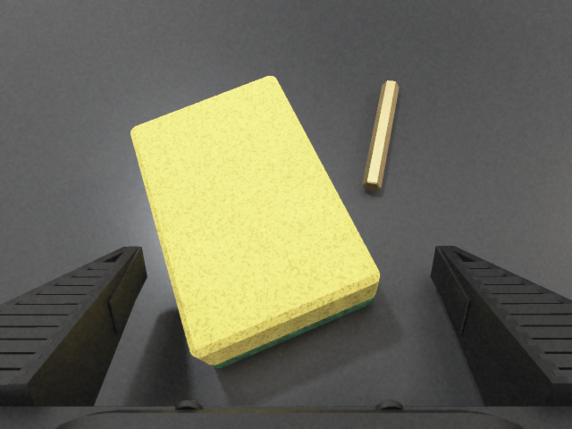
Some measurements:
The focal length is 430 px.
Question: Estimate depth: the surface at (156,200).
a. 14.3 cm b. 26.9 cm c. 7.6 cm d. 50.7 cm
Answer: a

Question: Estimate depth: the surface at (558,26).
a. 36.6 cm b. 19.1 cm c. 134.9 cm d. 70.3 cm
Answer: b

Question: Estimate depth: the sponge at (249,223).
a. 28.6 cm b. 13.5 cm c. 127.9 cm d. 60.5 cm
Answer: b

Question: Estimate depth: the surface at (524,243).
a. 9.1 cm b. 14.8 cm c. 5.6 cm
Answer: b

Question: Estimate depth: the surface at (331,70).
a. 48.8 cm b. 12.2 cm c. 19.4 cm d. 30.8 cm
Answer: c

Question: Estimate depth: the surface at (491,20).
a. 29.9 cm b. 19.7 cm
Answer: b

